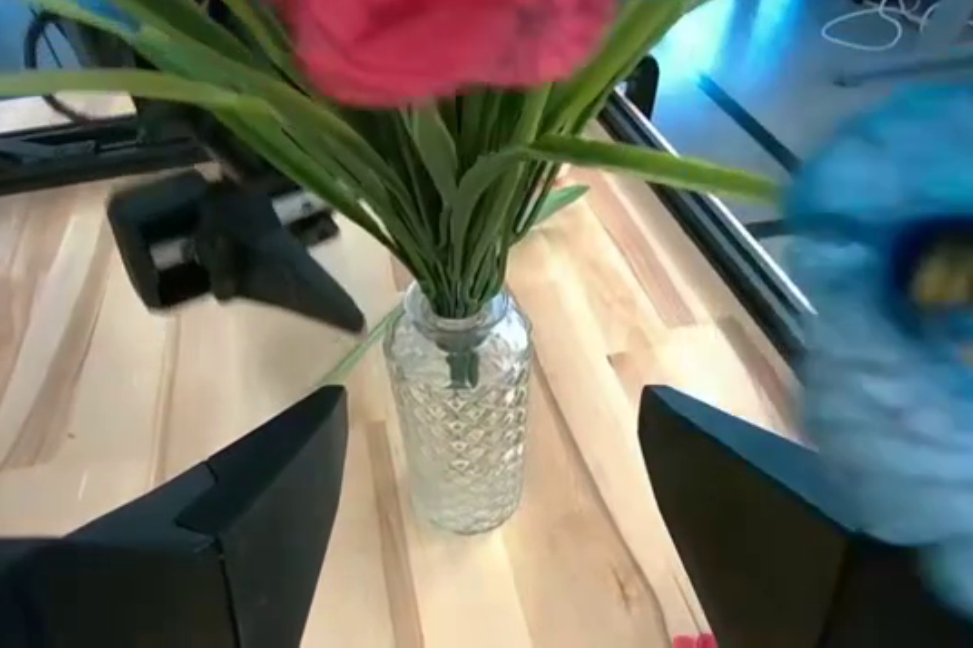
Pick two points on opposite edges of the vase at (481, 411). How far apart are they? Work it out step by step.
True size ≈ 5.0 cm
Opposite edges: (397, 404), (527, 415)
Size in the image = sqrt((527 - 397)^2 + (415 - 404)^2) = 130 px
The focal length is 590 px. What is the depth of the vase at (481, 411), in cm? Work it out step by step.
Depth = focal length * true size / size in the image = 590 * 5.0 / 130 = 22.7 cm
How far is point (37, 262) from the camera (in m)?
0.432
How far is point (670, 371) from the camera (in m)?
0.342
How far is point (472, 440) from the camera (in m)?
0.222
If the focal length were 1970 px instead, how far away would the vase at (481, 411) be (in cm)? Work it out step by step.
Depth = focal length * true size / size in the image = 1970 * 5.0 / 130 = 75.8 cm
